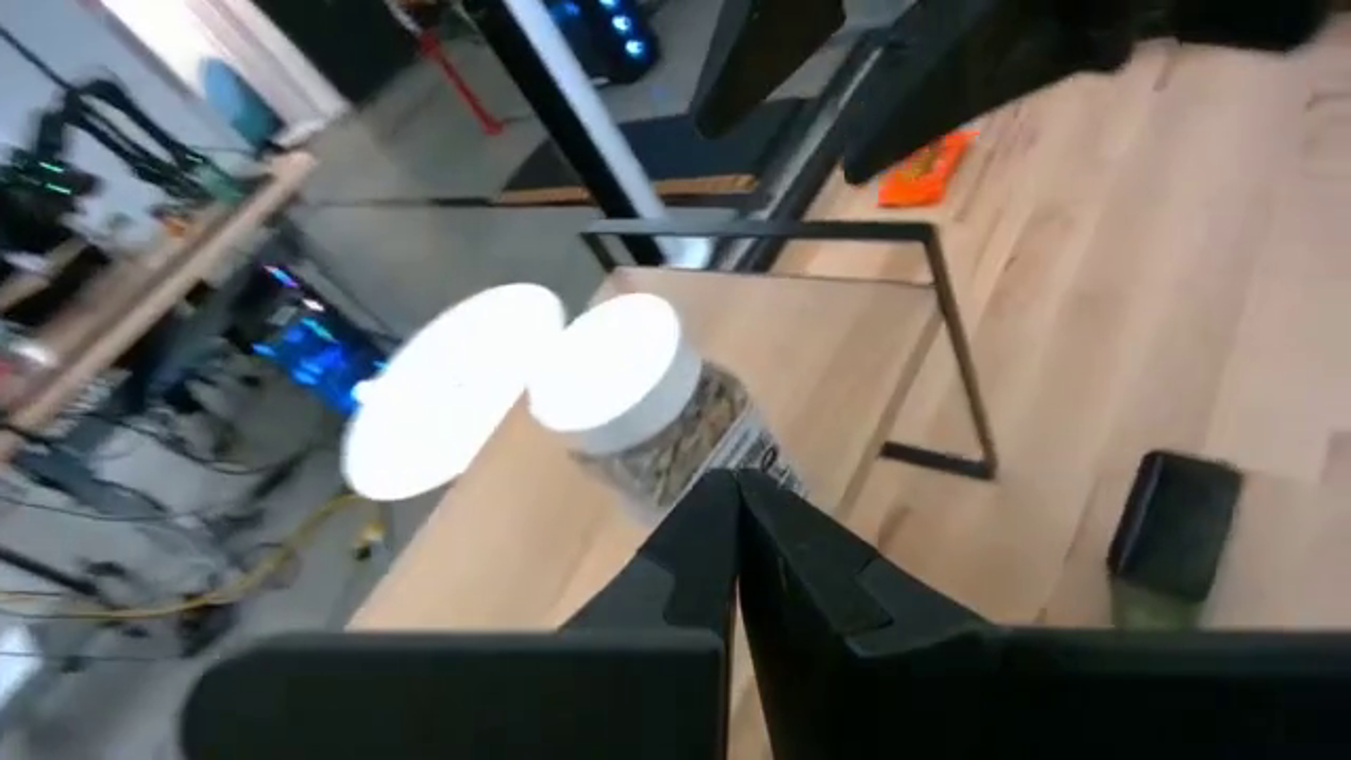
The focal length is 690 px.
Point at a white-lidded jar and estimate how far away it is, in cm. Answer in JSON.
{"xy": [655, 414], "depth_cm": 16.3}
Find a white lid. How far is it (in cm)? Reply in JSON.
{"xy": [613, 383], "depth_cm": 16.7}
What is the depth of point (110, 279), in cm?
209.7
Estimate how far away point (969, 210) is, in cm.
51.4
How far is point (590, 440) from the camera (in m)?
0.166
